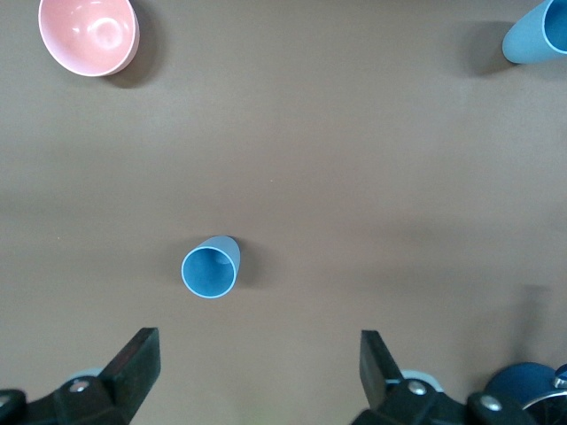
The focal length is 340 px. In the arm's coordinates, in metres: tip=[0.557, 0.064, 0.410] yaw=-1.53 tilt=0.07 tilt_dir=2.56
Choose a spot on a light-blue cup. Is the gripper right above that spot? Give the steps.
Light-blue cup: pixel (209, 267)
Where the gripper would land: (286, 207)
Error right in the image ≈ -0.127 m
Error up in the image ≈ -0.095 m
Image right, in the arm's axes = (cos(yaw), sin(yaw)) = (cos(-1.53), sin(-1.53)) = (0.041, -0.999)
Image up, in the arm's axes = (-sin(yaw), cos(yaw)) = (0.999, 0.041)
Move = error right × image right + error up × image up = -0.127 × (0.041, -0.999) + (-0.095) × (0.999, 0.041) = (-0.100, 0.123) m
Target = tip + move = (0.557, 0.064) + (-0.100, 0.123) = (0.457, 0.187) m
Length of the move = √((-0.100)² + 0.123²) = 0.159 m
Lined up (within 0.02 m)? 0.159 ≥ 0.02, so no
